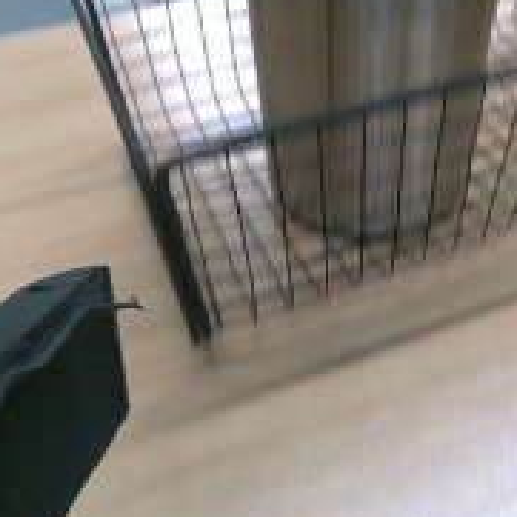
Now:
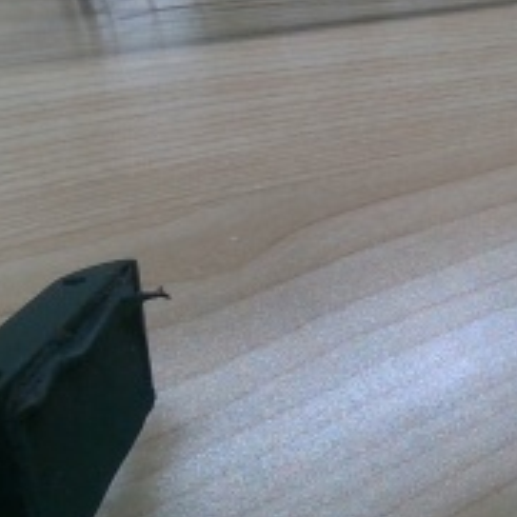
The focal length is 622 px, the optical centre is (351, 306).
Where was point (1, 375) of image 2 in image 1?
on the gripper
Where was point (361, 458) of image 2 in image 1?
out of view
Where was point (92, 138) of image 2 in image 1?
[224, 492]
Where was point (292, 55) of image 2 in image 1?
[375, 378]
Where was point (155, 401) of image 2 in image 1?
on the gripper
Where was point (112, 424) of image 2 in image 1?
on the gripper
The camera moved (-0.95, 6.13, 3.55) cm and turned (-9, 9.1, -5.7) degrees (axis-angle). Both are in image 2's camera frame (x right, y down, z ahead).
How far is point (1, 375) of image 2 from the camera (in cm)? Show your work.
Same point in image 1: it moves with the camera, so can't triangulate
Depth by eye ≈ 6.7 cm
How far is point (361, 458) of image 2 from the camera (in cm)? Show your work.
Same point in image 1: out of view, so can't triangulate
Depth by eye ≈ 11.9 cm
